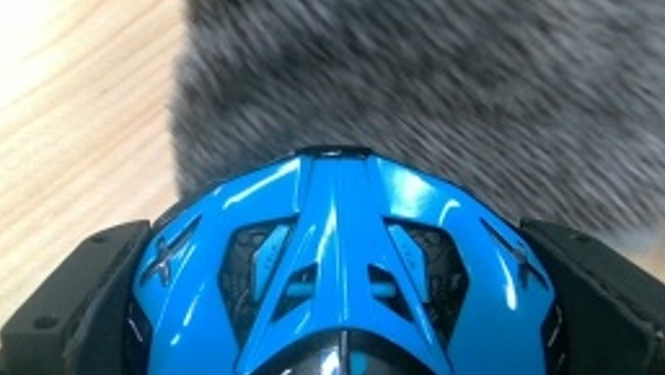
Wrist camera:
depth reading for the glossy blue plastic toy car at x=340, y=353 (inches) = 2.8
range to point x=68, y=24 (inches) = 8.6
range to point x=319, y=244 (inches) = 3.0
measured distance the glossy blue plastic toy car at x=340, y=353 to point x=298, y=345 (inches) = 0.2
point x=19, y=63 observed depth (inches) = 8.0
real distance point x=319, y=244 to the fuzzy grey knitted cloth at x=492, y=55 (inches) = 2.5
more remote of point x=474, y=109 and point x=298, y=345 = point x=474, y=109
